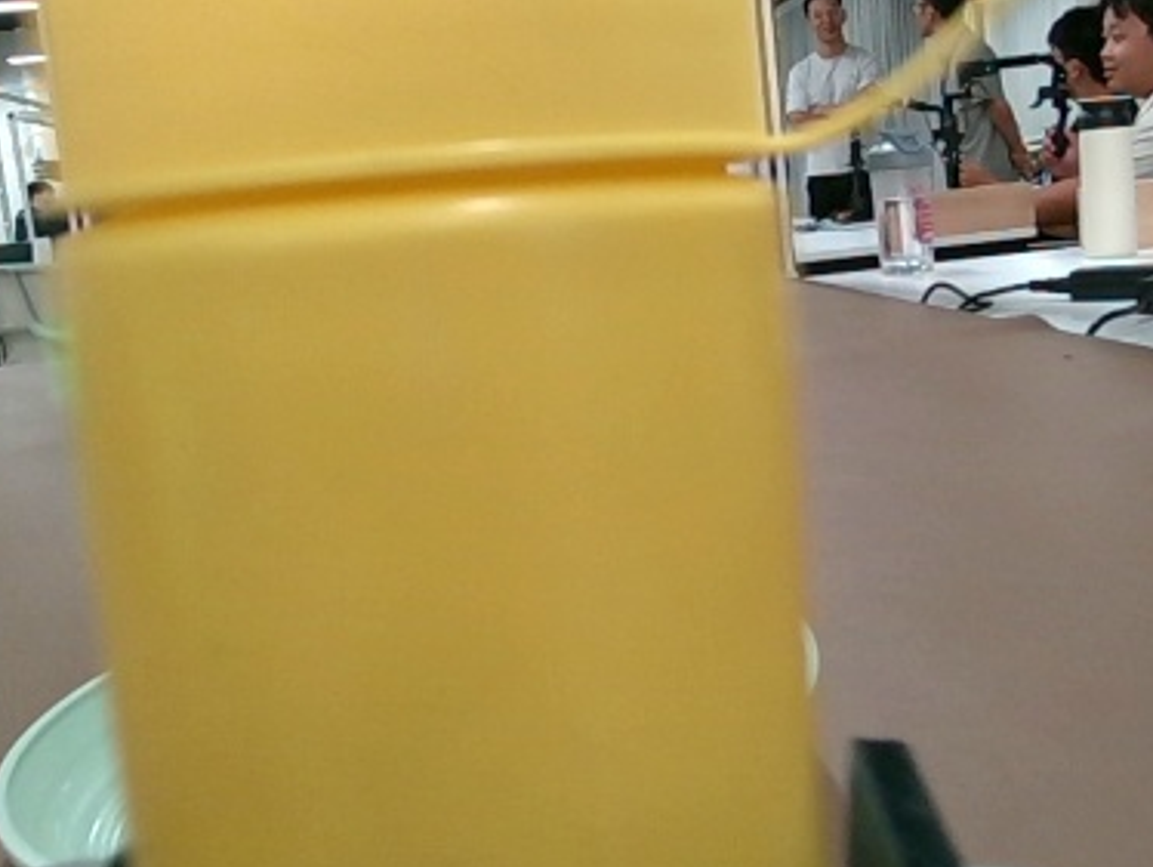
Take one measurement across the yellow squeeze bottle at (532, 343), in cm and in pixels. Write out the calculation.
Real size ≈ 5.8 cm
Endpoints: (69, 368), (789, 330)
Apparent size = √((789 - 69)² + (368 - 330)²) = 721 px
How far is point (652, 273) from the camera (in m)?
0.088
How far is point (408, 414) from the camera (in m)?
0.083
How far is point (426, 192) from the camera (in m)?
0.083
